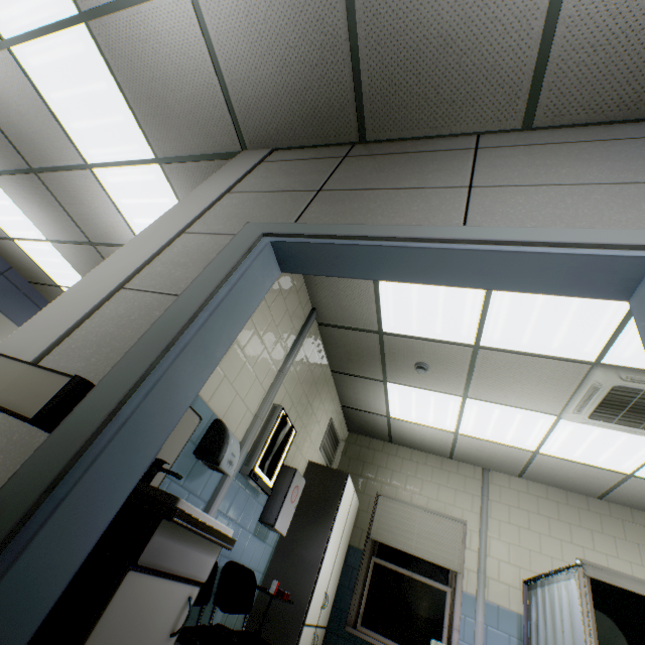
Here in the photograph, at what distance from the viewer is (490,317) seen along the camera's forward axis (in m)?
3.00

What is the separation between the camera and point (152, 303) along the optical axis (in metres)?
1.41

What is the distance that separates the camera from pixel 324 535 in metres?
3.65

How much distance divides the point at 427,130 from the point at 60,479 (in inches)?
98.1

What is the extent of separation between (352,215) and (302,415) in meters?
2.92

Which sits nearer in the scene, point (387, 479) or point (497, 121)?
point (497, 121)

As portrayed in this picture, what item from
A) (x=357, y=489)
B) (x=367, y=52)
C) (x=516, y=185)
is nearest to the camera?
(x=516, y=185)

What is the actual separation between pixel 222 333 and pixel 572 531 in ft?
18.9

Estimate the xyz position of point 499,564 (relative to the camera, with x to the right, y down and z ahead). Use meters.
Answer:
(2.41, 3.30, 4.39)

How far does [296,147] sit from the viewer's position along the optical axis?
2488 mm

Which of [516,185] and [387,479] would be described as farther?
[387,479]

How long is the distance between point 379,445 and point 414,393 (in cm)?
194

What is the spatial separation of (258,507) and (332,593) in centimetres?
190

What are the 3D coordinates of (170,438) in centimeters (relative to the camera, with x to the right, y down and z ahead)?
(-95, 73, 203)

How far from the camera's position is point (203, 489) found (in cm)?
241

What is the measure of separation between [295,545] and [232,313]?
3.40m

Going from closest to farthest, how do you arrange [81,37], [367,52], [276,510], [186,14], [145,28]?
1. [367,52]
2. [186,14]
3. [145,28]
4. [81,37]
5. [276,510]

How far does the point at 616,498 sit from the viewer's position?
4.48 meters

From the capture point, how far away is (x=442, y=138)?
6.86 ft

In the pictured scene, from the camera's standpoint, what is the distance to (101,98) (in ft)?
9.07

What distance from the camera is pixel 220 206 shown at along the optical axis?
2016 mm

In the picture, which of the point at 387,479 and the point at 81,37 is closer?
the point at 81,37

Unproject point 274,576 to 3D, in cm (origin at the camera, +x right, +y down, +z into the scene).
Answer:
(-52, 274, 347)
